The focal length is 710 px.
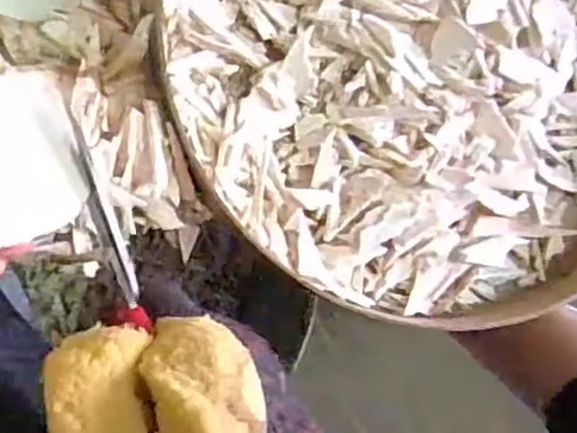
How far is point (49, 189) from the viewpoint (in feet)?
0.979

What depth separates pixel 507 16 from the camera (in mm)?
380

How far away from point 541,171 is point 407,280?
0.322 feet

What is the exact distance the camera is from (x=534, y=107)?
0.401m

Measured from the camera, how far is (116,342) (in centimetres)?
25.9

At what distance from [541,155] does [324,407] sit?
0.573 m

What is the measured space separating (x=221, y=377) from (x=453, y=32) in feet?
0.719

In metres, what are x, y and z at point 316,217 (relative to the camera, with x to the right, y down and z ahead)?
(0.014, 0.000, 0.371)

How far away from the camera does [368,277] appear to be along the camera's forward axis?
38.6 cm

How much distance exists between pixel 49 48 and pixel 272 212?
0.459ft

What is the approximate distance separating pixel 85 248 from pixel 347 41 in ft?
0.563

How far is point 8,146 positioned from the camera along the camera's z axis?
29.4 centimetres

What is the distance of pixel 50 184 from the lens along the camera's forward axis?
0.299 metres

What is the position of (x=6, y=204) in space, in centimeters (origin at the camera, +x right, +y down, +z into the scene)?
(-12.0, -0.5, 29.1)

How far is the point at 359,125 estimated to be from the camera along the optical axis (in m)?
0.376

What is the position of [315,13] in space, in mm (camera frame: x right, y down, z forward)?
(13, -106, 365)

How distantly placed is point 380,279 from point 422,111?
9.2 cm

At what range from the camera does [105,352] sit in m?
0.255
